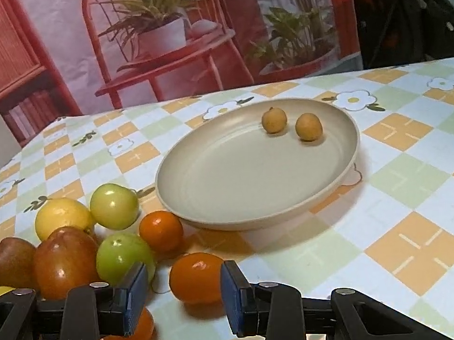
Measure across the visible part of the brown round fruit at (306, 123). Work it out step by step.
True span ≈ 2.8 cm
Edge pixels: (302, 114), (315, 140)
Span in the image = sqrt((315 - 302)^2 + (140 - 114)^2) = 29 px
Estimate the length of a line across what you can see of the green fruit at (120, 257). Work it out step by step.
True span ≈ 4.3 cm
Edge pixels: (96, 261), (153, 254)
Span in the image = sqrt((153 - 96)^2 + (261 - 254)^2) = 57 px
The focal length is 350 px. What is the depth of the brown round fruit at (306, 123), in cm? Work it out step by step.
Depth = focal length * true span / span in the image = 350 * 2.8 / 29 = 33.8 cm
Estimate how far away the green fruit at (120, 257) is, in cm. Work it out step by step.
Depth = focal length * true span / span in the image = 350 * 4.3 / 57 = 26.4 cm
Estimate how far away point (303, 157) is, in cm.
31.5
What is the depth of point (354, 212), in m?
0.245
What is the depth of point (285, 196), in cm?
28.5
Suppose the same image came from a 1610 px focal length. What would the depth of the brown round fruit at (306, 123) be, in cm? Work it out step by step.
Depth = focal length * true span / span in the image = 1610 * 2.8 / 29 = 155.4 cm
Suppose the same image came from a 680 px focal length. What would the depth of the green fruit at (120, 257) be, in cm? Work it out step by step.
Depth = focal length * true span / span in the image = 680 * 4.3 / 57 = 51.3 cm
